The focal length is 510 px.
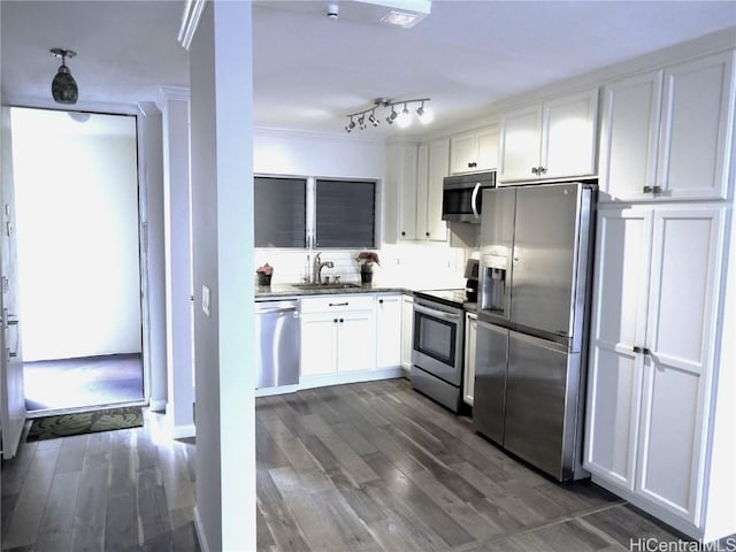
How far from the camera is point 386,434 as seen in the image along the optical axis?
3807 millimetres

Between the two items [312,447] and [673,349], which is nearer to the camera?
[673,349]

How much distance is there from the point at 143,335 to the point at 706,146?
402cm

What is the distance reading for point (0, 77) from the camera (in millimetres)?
2955

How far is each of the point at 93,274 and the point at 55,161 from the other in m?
1.22

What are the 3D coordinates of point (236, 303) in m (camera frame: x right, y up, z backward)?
(-0.48, -0.10, -1.86)

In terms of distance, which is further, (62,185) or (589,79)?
(62,185)

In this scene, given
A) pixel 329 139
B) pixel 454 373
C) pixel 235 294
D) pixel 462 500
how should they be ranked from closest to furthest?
pixel 235 294 → pixel 462 500 → pixel 454 373 → pixel 329 139

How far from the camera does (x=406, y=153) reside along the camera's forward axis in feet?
17.0

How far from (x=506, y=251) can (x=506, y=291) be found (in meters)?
0.27

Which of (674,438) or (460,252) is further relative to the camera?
(460,252)

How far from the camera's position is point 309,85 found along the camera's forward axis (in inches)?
130

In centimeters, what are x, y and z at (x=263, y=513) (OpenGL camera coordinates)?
(-56, -127, -274)

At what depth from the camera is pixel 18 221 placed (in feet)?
17.1

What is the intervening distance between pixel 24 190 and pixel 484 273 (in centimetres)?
467

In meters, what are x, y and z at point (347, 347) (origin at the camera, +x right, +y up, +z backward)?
(-0.19, -0.68, -4.87)

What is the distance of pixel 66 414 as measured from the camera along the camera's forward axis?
4125mm

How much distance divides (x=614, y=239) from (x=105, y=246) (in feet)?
16.4

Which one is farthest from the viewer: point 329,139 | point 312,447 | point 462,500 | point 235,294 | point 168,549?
point 329,139

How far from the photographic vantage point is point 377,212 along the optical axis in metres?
5.53

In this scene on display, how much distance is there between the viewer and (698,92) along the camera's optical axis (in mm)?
2414

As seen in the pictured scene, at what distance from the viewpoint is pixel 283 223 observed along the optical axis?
5160 mm

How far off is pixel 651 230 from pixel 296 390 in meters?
3.26
